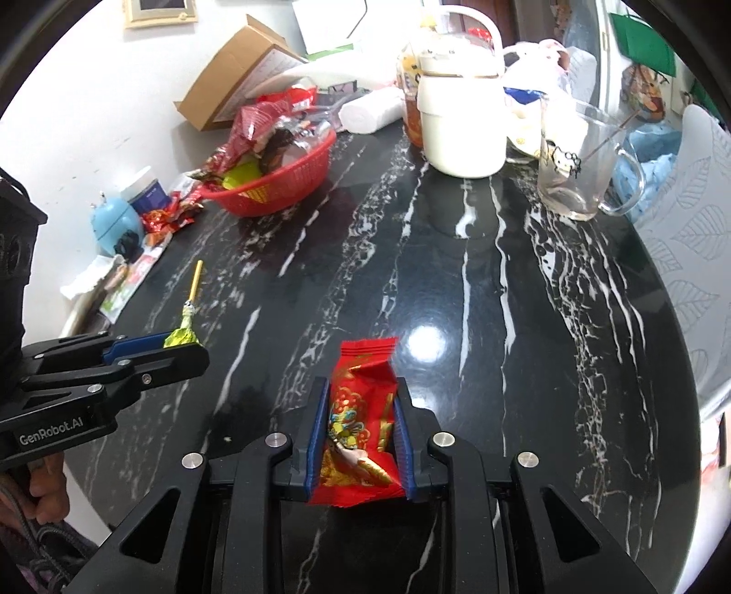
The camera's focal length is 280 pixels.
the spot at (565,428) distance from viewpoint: 11.6 cm.
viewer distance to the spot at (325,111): 41.2 cm.
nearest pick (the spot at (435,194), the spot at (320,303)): The spot at (320,303).
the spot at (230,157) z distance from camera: 23.6 cm.
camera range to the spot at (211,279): 25.6 cm.
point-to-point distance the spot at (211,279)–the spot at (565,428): 31.5 cm.
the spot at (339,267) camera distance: 22.4 cm.
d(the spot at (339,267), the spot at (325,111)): 38.0 cm.
